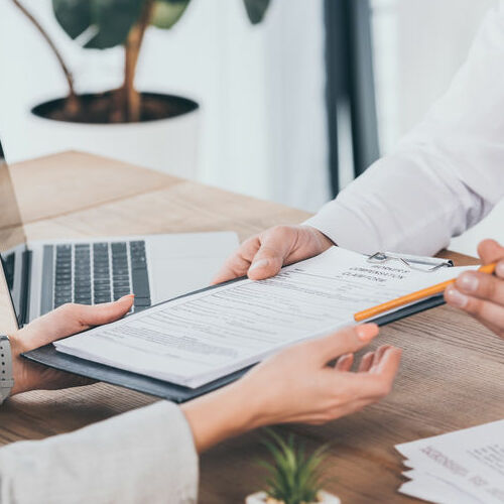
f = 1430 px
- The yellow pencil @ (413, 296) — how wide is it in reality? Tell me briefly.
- roughly 0.6 cm
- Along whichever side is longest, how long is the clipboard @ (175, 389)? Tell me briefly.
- close to 31.1 cm
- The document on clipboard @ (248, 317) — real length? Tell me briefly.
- About 32.7 cm, I think.
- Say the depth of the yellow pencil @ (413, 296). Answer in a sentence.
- The camera is 107.2 cm from the yellow pencil @ (413, 296).
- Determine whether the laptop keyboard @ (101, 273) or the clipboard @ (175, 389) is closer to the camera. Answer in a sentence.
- That would be the clipboard.
